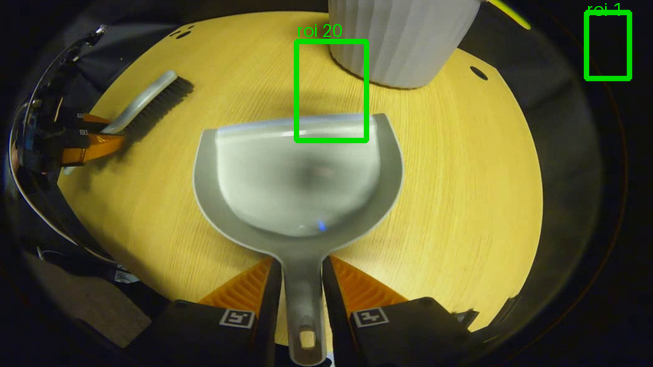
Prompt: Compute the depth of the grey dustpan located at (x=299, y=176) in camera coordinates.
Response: 7.0 inches

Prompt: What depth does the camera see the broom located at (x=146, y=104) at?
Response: 6.3 inches

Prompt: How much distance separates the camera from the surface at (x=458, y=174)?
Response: 8.3 inches

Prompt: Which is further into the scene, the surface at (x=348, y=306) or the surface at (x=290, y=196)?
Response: the surface at (x=290, y=196)

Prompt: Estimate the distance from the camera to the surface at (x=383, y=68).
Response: 8.2 inches

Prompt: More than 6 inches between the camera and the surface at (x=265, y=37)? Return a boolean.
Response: true

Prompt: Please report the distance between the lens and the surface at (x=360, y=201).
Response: 6.9 inches

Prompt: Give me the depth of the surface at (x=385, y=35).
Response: 6.1 inches

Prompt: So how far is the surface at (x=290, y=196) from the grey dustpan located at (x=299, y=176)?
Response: 0.9 inches

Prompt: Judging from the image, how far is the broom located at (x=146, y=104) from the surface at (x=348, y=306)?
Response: 12.5 inches

